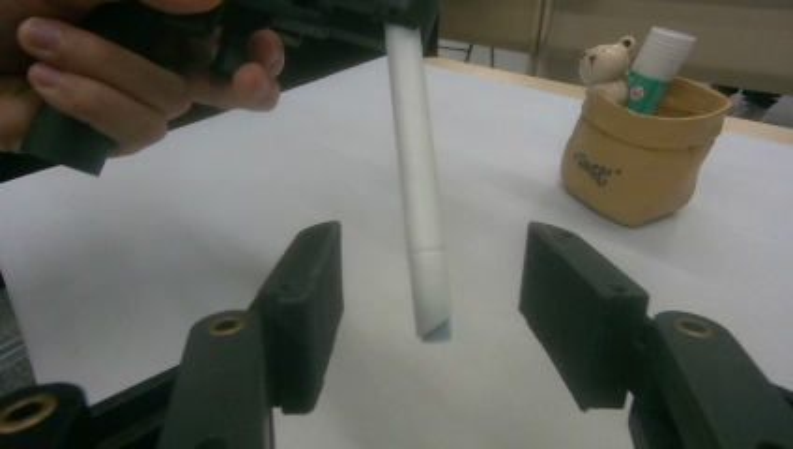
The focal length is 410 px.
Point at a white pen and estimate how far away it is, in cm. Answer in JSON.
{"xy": [403, 38], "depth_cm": 14.7}
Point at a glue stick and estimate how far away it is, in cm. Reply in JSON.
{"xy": [668, 45], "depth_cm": 24.0}
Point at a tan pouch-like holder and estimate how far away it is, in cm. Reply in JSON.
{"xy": [634, 154], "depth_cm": 23.9}
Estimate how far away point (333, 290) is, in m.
0.093
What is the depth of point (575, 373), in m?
0.080
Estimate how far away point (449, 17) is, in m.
1.855
